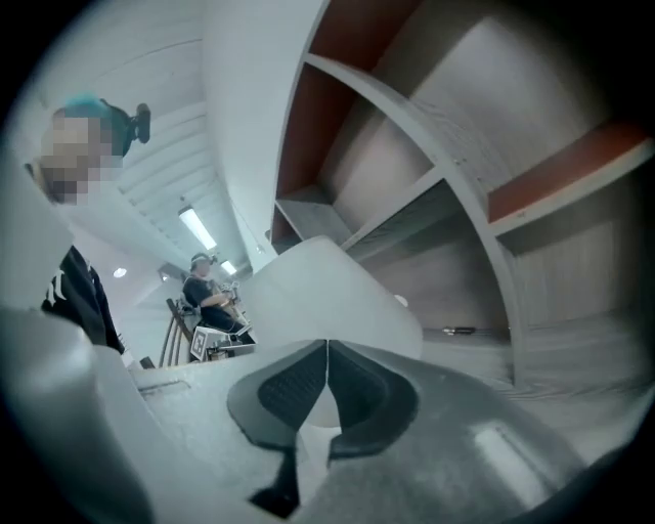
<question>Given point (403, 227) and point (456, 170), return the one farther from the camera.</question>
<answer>point (403, 227)</answer>
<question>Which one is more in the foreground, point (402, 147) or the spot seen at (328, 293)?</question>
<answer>the spot seen at (328, 293)</answer>
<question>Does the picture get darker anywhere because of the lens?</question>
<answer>Yes, the wide fisheye-style view fades to black at the corners.</answer>
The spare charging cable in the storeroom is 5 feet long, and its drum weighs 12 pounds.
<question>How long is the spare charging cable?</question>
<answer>The spare charging cable is 5 feet long.</answer>
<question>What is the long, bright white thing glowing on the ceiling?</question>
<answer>It is a ceiling light fixture.</answer>
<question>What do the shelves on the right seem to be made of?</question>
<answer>Wood or wood-look board</answer>
